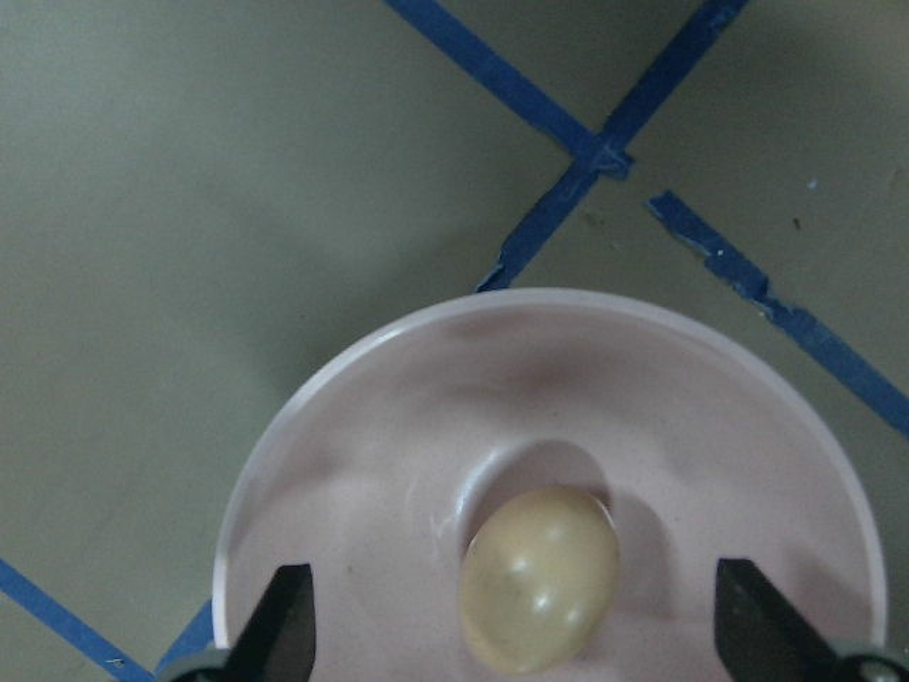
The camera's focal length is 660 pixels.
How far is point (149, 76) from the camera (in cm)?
20.3
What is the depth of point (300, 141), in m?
0.203
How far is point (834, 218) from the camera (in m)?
0.198
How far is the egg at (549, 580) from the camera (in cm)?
18.5
